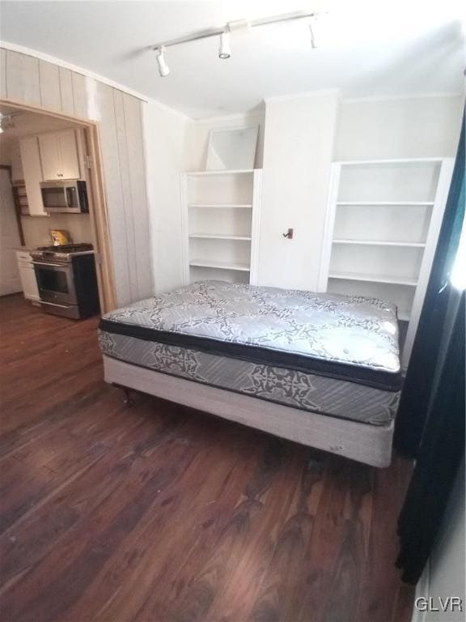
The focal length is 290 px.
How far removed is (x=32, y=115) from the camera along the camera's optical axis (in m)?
3.26

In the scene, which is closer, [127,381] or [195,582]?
[195,582]

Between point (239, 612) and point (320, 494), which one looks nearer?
point (239, 612)

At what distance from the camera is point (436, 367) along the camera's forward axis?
1492 mm

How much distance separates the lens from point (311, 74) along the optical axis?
2.23 meters

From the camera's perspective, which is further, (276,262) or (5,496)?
(276,262)

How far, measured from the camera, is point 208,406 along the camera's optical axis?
1.74 metres

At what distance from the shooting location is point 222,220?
3467mm

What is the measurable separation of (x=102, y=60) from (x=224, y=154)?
1442mm

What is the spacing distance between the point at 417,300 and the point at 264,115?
240 centimetres

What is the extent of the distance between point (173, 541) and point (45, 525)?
0.60m

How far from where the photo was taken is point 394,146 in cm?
262

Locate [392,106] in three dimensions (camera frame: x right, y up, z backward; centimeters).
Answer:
(141, 180, -254)

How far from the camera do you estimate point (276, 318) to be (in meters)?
1.88

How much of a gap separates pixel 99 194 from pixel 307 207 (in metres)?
1.89

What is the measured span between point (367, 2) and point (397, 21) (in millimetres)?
259

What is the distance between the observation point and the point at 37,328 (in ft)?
11.7

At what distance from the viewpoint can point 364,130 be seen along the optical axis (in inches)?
106

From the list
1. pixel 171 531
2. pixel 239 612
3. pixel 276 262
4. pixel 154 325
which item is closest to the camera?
pixel 239 612

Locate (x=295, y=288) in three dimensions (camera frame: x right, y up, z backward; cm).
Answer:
(65, 23, -300)

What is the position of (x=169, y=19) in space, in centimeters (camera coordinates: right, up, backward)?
(-35, 161, -159)

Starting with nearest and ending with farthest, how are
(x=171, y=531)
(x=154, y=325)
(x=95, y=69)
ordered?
(x=171, y=531) < (x=154, y=325) < (x=95, y=69)

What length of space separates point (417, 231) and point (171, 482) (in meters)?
2.86
